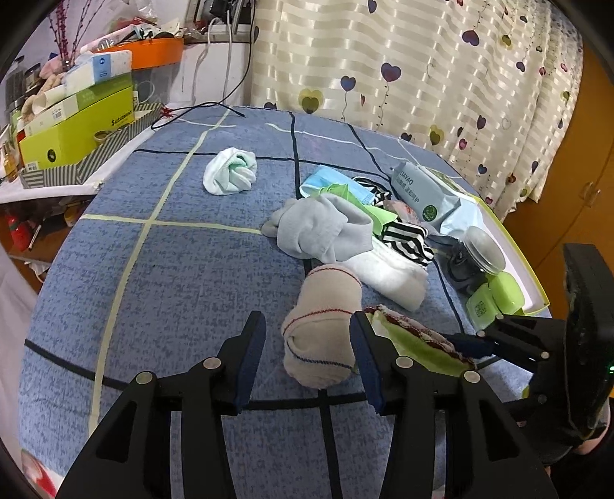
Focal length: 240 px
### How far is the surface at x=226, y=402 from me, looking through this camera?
62 mm

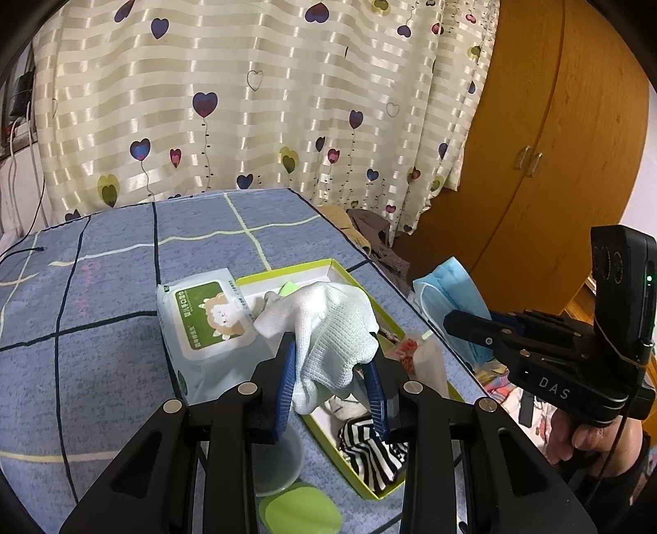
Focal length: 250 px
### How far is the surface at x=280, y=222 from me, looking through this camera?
488 mm

